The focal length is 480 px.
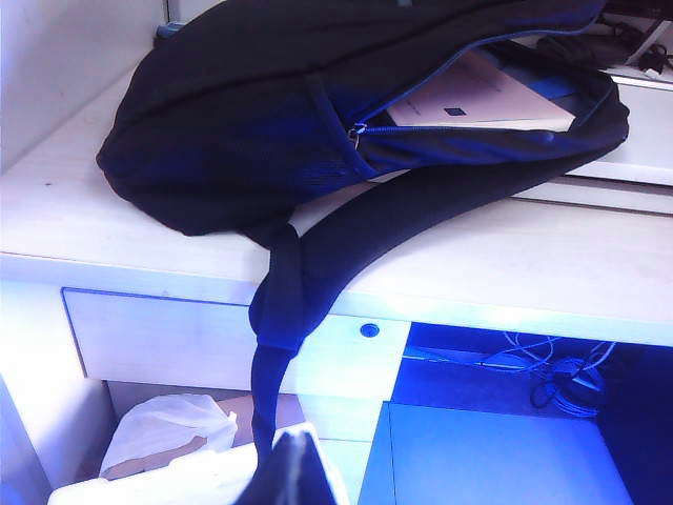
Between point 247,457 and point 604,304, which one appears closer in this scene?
point 604,304

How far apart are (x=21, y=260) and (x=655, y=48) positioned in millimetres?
927

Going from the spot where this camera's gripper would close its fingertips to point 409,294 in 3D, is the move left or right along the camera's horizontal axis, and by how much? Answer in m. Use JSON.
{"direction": "right", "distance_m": 0.057}

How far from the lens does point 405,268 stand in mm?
371

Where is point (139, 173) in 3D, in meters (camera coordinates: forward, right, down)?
(0.363, -0.156, -0.061)

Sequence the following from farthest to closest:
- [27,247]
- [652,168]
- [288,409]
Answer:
1. [288,409]
2. [652,168]
3. [27,247]

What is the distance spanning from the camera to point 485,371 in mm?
1291

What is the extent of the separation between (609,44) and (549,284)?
0.587 meters

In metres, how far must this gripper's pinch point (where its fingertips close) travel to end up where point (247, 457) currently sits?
0.437

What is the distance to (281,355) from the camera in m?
0.304

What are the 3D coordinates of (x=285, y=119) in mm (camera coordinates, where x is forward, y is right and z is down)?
(342, -43, -96)

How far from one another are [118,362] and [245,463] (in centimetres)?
18.7

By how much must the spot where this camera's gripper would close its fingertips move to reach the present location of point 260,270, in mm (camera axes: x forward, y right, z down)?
(256, -54, -25)

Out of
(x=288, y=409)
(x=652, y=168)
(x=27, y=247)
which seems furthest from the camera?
(x=288, y=409)

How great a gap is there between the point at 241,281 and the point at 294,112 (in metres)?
0.127

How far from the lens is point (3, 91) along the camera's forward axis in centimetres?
39.3

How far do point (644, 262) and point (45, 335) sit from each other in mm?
564

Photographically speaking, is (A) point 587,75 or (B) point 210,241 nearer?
(B) point 210,241

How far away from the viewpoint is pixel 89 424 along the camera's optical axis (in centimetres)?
60.0

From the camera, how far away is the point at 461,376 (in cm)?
126.6

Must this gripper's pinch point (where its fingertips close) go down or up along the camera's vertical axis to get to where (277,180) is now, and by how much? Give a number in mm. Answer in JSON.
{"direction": "up", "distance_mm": 93}

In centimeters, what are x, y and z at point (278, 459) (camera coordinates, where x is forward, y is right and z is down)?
(8.6, -1.2, 3.7)

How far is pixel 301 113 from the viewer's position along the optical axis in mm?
340

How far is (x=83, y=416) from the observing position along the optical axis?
1.896 ft

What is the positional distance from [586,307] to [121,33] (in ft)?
1.988

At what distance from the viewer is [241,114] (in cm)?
34.5
